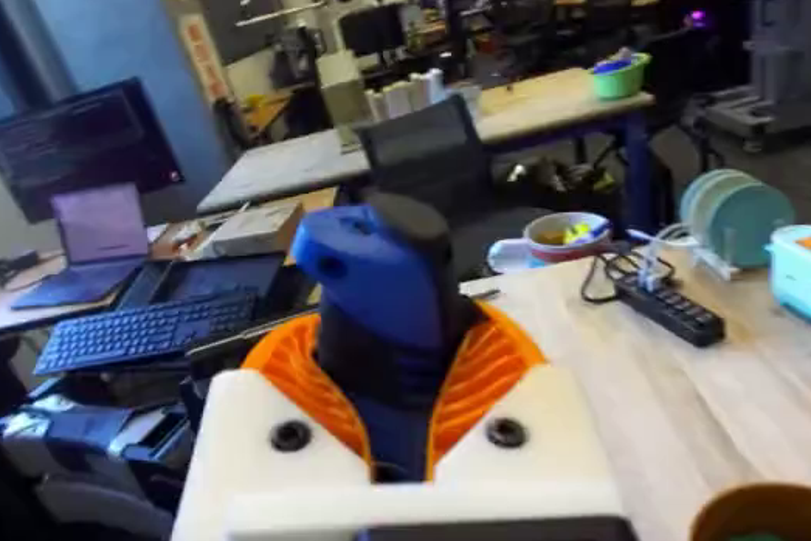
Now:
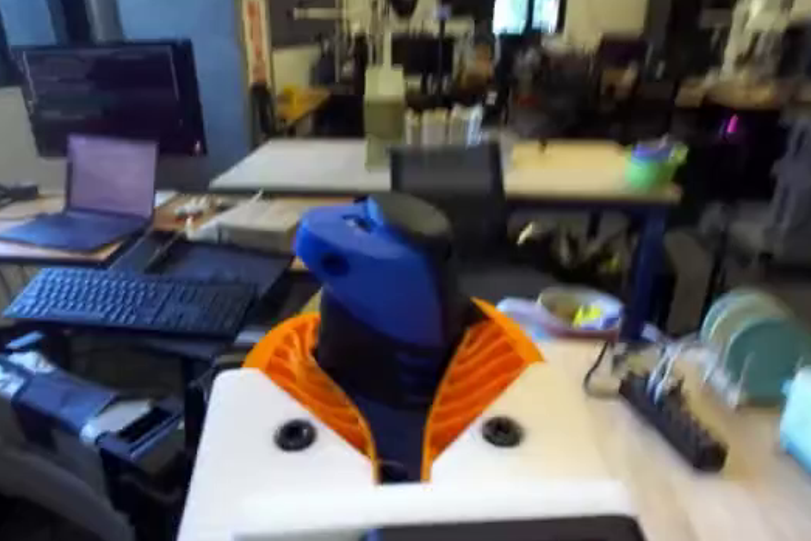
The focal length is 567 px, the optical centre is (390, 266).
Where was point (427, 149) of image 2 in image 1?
[394, 120]
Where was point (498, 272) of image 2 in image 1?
[489, 220]
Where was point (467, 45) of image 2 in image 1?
[414, 10]
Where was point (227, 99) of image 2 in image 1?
[191, 124]
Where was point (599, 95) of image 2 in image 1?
[557, 21]
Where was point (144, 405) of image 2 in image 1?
[159, 413]
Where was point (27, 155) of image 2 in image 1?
[18, 226]
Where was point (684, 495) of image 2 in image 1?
[691, 371]
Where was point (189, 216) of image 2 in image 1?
[184, 242]
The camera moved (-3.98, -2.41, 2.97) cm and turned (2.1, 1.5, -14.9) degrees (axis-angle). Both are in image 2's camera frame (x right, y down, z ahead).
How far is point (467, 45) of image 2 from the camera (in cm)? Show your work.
Match in image 1: (414, 10)
Lens distortion: small
Without the rotation = (414, 10) rotated by (-2.1, -1.5, 14.9) degrees = (460, 47)
Disparity in x = 460 − 467 = -7 px, too small to triangulate
Estimated depth ≈ 393.2 cm
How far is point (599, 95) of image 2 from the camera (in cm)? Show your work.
Match in image 1: (557, 21)
Lens distortion: small
Without the rotation = (557, 21) rotated by (-2.1, -1.5, 14.9) degrees = (592, 95)
Disparity in x = 592 − 599 = -7 px, too small to triangulate
Estimated depth ≈ 395.7 cm
